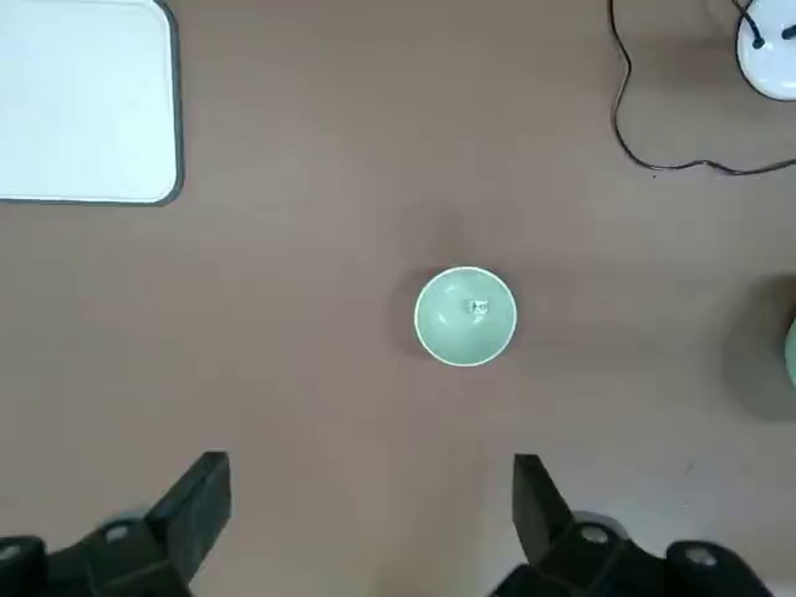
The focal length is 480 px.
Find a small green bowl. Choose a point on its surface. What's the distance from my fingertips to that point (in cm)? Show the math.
Where the fingertips would meet: at (374, 462), depth ≈ 15.6 cm
Small green bowl: at (467, 316), depth ≈ 61.4 cm
Forward = object depth - fingertip depth = 61.4 - 15.6 = 45.8 cm
Right of the fingertips ≈ 9.3 cm
Down from the fingertips ≈ -3.6 cm
Total distance = sqrt(forward^2 + right^2 + down^2) = sqrt(45.8^2 + 9.3^2 + (-3.6)^2) = 46.9 cm
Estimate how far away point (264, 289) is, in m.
0.62
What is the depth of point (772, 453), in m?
0.65
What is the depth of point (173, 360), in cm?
64.3
